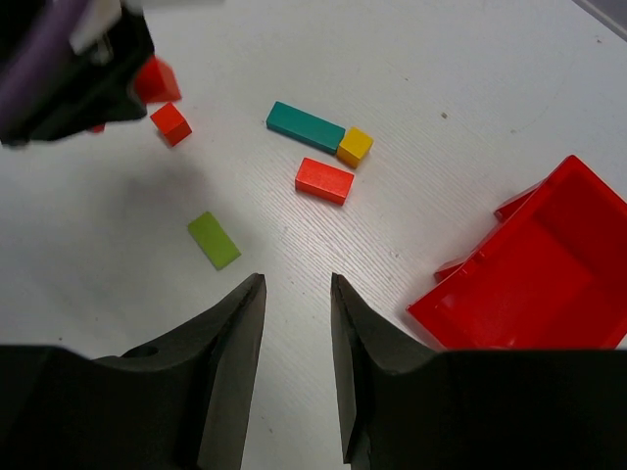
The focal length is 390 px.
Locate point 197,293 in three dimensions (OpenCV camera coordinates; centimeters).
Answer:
(-10.6, 4.8, 35.0)

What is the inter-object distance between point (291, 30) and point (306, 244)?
0.771ft

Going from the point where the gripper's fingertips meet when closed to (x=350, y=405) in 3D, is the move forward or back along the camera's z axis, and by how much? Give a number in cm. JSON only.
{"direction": "back", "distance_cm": 6.6}

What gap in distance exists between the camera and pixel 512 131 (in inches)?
15.53

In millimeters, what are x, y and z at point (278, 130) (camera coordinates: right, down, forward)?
(-35, -110, 382)

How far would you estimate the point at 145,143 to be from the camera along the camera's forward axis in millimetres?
378

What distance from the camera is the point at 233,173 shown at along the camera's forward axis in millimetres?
375

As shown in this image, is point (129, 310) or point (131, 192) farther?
point (131, 192)

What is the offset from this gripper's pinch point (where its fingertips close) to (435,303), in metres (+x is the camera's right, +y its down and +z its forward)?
(0.105, 0.034, 0.161)

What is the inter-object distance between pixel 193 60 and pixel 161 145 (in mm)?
100

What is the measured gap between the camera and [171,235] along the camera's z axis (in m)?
0.36

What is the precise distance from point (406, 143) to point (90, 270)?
12.87 inches

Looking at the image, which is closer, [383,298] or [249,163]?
[383,298]

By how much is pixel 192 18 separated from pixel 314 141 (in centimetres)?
19.8

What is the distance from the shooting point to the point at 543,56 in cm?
41.4

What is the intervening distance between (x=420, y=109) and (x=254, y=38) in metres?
0.19

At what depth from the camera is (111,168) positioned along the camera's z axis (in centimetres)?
37.2

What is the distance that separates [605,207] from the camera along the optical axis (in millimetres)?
304

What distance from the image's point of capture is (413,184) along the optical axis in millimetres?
379

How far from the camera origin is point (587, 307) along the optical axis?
0.33 meters

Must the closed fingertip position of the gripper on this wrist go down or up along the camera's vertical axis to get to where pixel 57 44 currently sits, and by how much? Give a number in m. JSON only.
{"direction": "up", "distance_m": 0.095}

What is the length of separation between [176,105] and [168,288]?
18.6 centimetres

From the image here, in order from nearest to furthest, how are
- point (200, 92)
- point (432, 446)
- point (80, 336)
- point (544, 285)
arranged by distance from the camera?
point (432, 446)
point (80, 336)
point (544, 285)
point (200, 92)

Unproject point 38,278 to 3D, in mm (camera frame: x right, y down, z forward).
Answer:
(-252, 35, 348)

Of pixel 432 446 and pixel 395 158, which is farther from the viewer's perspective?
pixel 395 158

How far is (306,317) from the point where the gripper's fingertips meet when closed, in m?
0.21

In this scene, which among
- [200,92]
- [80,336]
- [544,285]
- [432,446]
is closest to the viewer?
[432,446]
